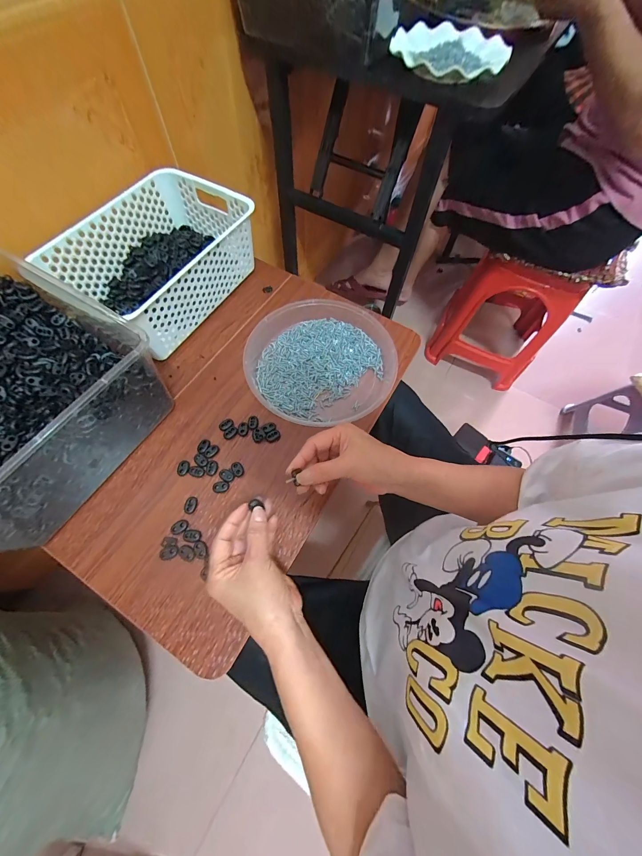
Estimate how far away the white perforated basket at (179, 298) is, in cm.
50.2
